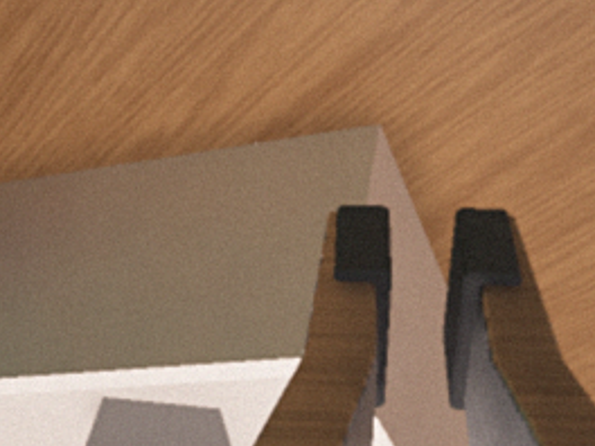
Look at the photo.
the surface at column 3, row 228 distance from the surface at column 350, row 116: 112 mm.
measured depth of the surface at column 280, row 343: 211 mm.
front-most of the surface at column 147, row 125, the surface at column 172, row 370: The surface at column 172, row 370.
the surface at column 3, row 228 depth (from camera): 281 mm.
